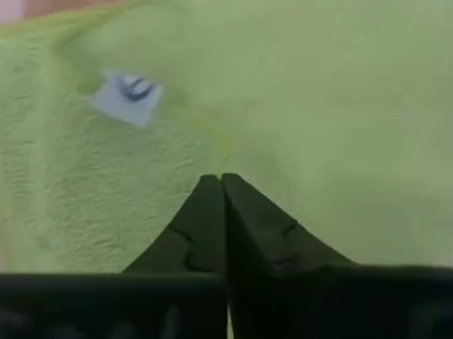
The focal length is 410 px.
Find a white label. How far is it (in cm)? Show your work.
Position in the image: (127, 95)
Endpoints: (103, 86), (152, 109)
Apparent span = √((152 − 103)² + (109 − 86)²) = 54 px
True span ≈ 1.9 cm
Distance from the camera = focal length × true span ÷ apparent span = 410 × 1.9 ÷ 54 = 14.4 cm
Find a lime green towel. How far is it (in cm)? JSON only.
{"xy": [355, 51], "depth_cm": 13.7}
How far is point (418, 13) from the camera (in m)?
0.14
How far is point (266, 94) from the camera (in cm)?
14.0
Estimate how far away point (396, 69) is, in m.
0.14
